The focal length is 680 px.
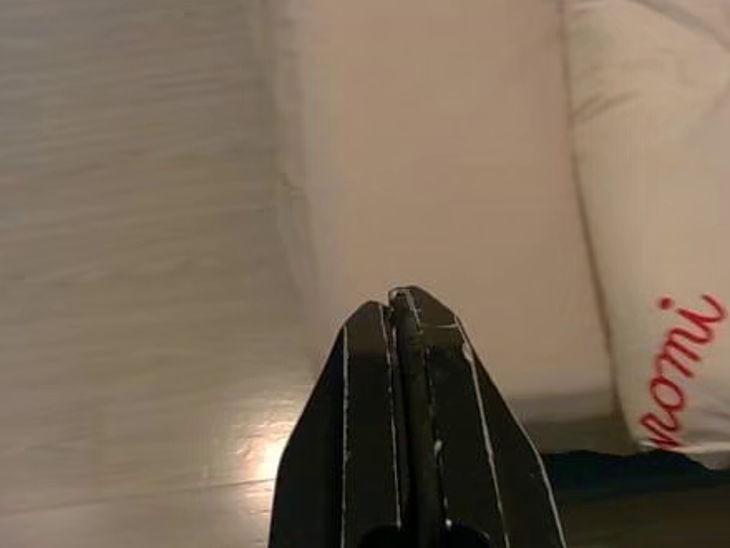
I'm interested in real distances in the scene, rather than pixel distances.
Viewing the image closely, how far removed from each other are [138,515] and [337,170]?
0.55m

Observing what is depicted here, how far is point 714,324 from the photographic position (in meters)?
0.38

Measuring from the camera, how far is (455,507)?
6.5 cm

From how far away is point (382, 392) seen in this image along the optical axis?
0.08 m

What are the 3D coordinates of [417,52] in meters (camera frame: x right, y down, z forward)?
(0.047, -0.192, 0.575)

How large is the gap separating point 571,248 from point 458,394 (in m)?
0.43

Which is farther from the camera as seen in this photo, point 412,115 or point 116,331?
point 116,331

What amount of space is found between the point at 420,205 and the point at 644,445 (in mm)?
228

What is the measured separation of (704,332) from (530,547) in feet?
1.19

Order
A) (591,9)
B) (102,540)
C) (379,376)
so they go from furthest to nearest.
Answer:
(102,540) → (591,9) → (379,376)

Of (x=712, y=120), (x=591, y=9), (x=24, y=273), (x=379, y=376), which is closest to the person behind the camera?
(x=379, y=376)

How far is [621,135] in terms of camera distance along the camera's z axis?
462mm

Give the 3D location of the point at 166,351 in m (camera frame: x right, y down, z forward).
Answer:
(-0.271, 0.106, 0.917)

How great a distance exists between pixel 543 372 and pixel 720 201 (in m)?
0.16

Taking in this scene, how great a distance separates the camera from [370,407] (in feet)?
0.25

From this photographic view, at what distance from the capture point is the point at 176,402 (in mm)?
888

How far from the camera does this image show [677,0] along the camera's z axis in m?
0.48

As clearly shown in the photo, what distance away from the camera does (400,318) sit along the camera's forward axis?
0.309ft

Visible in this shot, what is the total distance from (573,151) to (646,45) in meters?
0.09

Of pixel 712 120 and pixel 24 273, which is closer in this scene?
pixel 712 120

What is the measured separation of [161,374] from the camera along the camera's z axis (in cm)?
90.5

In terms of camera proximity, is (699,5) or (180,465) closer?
(699,5)

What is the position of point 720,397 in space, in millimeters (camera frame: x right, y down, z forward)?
(196, 68, 370)
